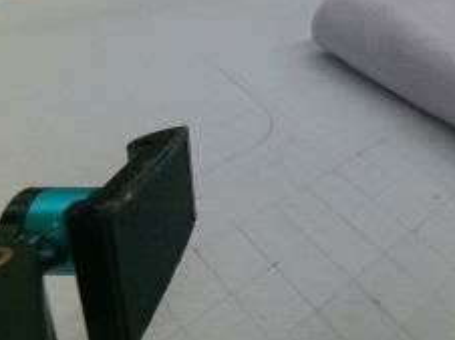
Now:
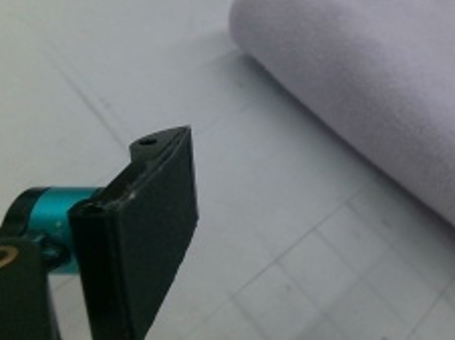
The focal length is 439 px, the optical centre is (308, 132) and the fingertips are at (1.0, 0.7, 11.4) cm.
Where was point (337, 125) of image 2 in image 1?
[391, 83]
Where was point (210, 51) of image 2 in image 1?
[299, 50]
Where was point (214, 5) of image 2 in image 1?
[297, 27]
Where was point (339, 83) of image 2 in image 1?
[390, 52]
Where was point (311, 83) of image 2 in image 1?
[370, 55]
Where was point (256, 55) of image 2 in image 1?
[332, 48]
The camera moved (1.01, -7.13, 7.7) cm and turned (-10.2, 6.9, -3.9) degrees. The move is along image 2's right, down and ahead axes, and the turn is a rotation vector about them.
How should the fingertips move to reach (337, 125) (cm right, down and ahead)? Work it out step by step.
Match in image 1: (391, 83)
Lens distortion: small
Without the rotation = (391, 83) rotated by (10.2, -6.9, 3.9) degrees = (345, 7)
Parallax in y = 7 - 125 = -118 px
Pixels from centre = 7 - 132 = -125 px
Depth = (focal length * move down - pixels from centre * move ahead) / parallax = (439 * (-7.13) - (-125) * 7.7) / (-118) = (-3130.07 - (-962.5)) / (-118) = -2167.57 / (-118) = 18.4 cm
Right of the camera = (x - centre x) * depth / focal length = (337 - 308) * 18.4 / 439 = 1.2 cm
Down from the camera = (y - centre y) * depth / focal length = (125 - 132) * 18.4 / 439 = -0.3 cm
Offset = (right, down, depth) - fingertips = (1.2, -0.3, 18.4) - (1.0, 0.7, 11.4) = (0.2, -1.0, 7.0) cm
Between the fingers? no
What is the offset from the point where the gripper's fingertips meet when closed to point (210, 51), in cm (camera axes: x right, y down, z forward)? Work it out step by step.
Match in image 1: (299, 50)
Lens distortion: small
Without the rotation = (299, 50) rotated by (10.2, -6.9, 3.9) degrees = (253, -38)
Parallax in y = -38 - 51 = -89 px
Pixels from centre = -38 - 132 = -170 px
Depth = (focal length * move down - pixels from centre * move ahead) / parallax = (439 * (-7.13) - (-170) * 7.7) / (-89) = (-3130.07 - (-1309)) / (-89) = -1821.07 / (-89) = 20.5 cm
Right of the camera = (x - centre x) * depth / focal length = (210 - 308) * 20.5 / 439 = -4.6 cm
Down from the camera = (y - centre y) * depth / focal length = (51 - 132) * 20.5 / 439 = -3.8 cm
Offset = (right, down, depth) - fingertips = (-4.6, -3.8, 20.5) - (1.0, 0.7, 11.4) = (-5.6, -4.5, 9.1) cm
Between the fingers? no
